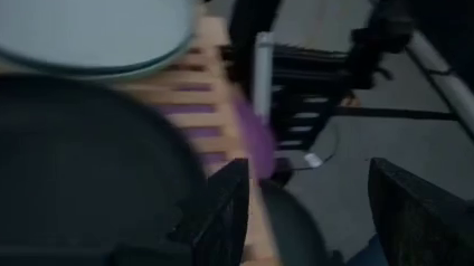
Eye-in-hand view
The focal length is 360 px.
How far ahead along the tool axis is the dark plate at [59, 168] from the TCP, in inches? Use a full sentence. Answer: The approach-axis offset between the TCP and the dark plate at [59, 168] is 4.1 inches.
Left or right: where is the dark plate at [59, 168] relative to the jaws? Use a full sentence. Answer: To reach the dark plate at [59, 168], the hand has to go left.
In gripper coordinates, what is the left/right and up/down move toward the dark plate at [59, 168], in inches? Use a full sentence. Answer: In the end effector's frame, pointing the fingers straight at the dark plate at [59, 168] calls for a shift of 5.9 inches to the left and 2.1 inches down.
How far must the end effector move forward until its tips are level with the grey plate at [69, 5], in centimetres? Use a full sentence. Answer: The axial distance from the jaws to the grey plate at [69, 5] is 21.0 centimetres.
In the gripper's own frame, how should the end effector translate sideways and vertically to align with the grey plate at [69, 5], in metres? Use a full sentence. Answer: In gripper coordinates, pointing the fingers straight at the grey plate at [69, 5] calls for a shift of 0.185 metres to the left and 0.040 metres up.
